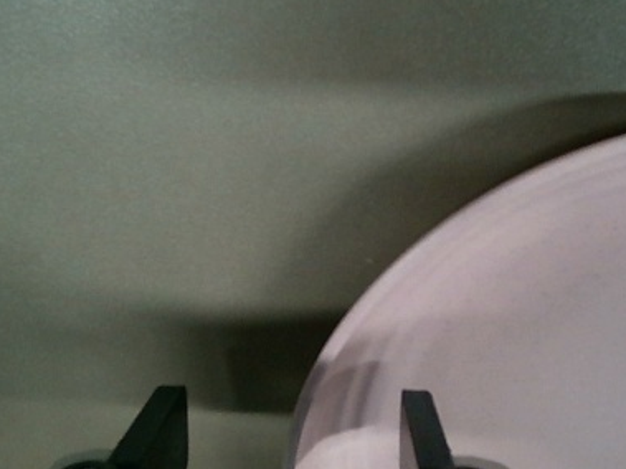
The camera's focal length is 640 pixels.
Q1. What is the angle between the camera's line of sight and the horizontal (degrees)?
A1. ~67°.

